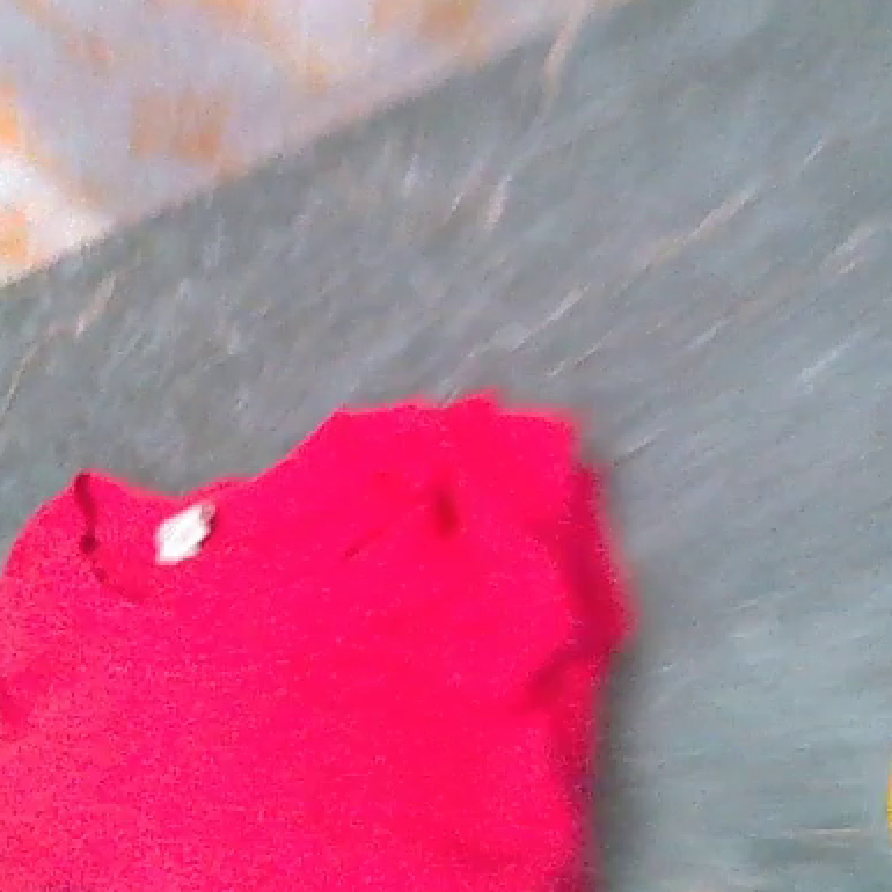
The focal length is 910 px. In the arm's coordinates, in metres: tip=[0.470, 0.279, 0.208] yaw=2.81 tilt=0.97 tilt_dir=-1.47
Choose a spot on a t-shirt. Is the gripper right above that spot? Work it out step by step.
T-shirt: at (297, 686)
Where the gripper would land: (805, 787)
Error right in the image: about -0.143 m
Error up in the image: about 0.030 m
Image right, in the arm's axes = (cos(yaw), sin(yaw)) = (cos(2.81), sin(2.81)) = (-0.946, 0.326)
Image up, in the arm's axes = (-sin(yaw), cos(yaw)) = (-0.326, -0.946)
Move = error right * image right + error up * image up = -0.143 * (-0.946, 0.326) + 0.030 * (-0.326, -0.946) = (0.125, -0.075) m
New position = tip + move = (0.470, 0.279) + (0.125, -0.075) = (0.595, 0.204) m
Length of the move = sqrt(0.125^2 + (-0.075)^2) = 0.146 m
Lined up (within 0.02 m)? 0.146 >= 0.02, so no
